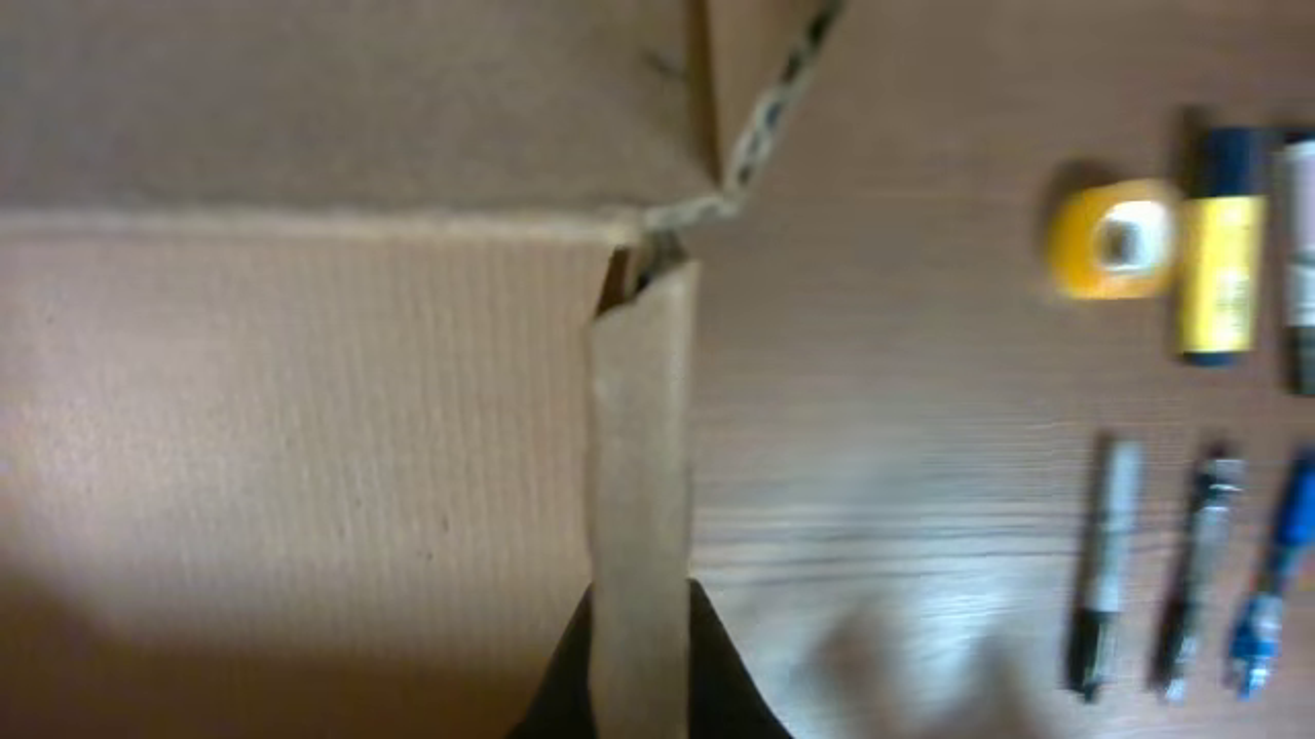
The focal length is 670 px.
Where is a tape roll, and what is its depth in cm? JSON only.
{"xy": [1112, 237], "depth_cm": 30.9}
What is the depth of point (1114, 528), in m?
0.331
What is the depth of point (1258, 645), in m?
0.361
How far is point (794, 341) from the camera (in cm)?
30.1
